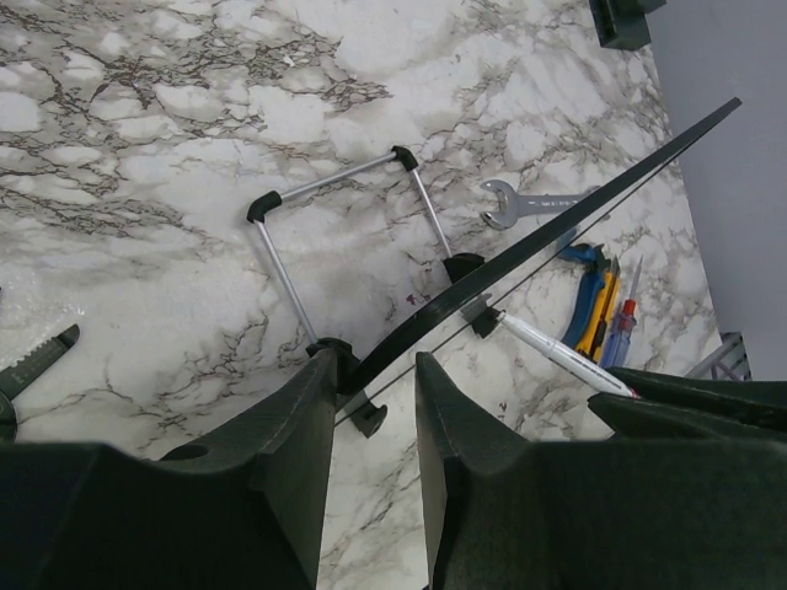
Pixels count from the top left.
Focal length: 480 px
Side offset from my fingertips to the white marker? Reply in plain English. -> The sideways correction needed to align the end effector with the white marker is 7.9 cm to the right.
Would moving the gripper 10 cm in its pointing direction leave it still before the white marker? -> nope
